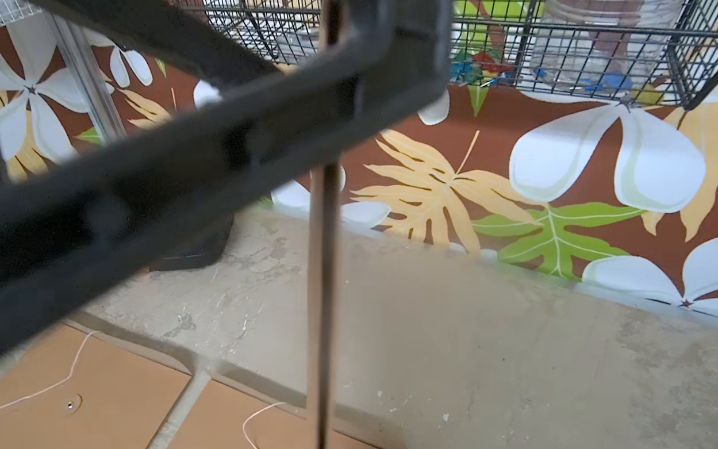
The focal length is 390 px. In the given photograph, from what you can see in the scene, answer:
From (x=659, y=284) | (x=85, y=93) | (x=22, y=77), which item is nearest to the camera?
(x=659, y=284)

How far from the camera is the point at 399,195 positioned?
0.609m

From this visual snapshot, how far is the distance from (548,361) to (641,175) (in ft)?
0.705

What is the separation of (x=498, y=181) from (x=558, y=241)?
0.369ft

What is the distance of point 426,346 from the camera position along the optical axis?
1.554 feet

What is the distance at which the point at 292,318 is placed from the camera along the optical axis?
500 millimetres

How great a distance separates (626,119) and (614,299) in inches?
8.49

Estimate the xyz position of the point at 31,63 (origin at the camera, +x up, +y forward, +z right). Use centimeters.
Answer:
(25.2, 61.0, -55.1)

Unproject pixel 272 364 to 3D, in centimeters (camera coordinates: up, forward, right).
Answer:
(-16.0, 45.0, -10.7)

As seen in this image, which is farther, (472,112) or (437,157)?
(437,157)

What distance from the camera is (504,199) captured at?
0.549m

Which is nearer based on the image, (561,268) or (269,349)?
(269,349)

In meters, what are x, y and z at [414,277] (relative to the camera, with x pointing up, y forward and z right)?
(-0.072, 0.558, 0.074)

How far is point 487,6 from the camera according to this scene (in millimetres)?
430

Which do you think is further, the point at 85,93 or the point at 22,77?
the point at 85,93

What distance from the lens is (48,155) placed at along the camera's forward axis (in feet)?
2.149

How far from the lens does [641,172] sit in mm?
470

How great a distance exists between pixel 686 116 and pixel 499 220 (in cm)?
20.6

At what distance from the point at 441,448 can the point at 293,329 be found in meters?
0.214

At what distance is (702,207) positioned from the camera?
1.539 feet

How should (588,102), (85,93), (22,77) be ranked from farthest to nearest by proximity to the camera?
(85,93) > (22,77) > (588,102)

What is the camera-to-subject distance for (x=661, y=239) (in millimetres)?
504

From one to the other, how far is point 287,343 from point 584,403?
1.085 ft
